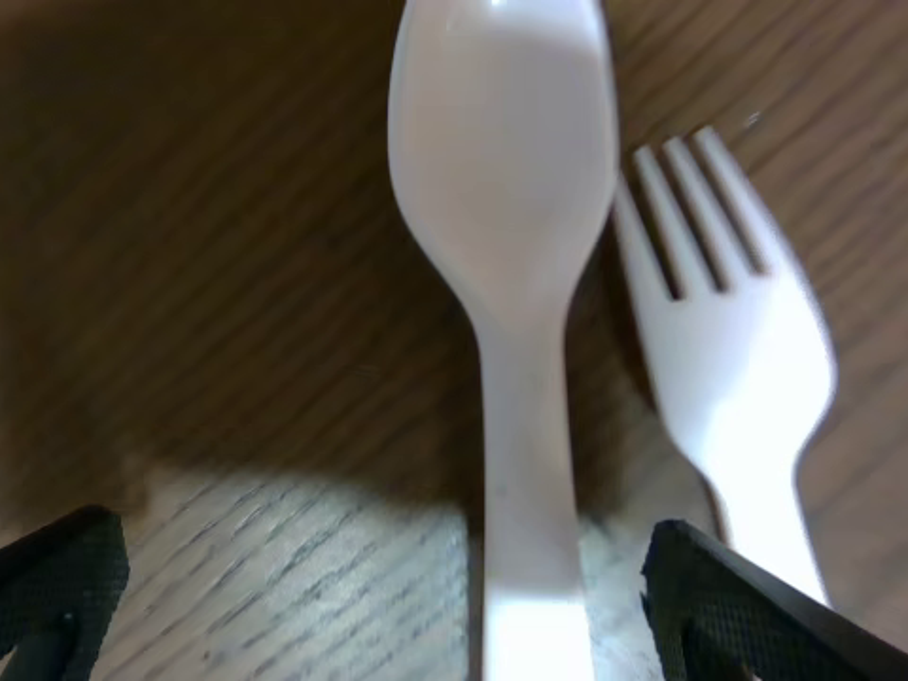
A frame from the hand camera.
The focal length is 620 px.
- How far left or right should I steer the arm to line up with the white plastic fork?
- 5.5 centimeters to the right, roughly.
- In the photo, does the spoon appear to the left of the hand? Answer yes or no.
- no
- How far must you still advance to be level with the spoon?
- Still 2.2 centimeters.
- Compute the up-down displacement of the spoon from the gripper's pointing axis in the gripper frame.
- It's 6.9 centimeters up.
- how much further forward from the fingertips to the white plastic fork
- Roughly 1.3 centimeters.
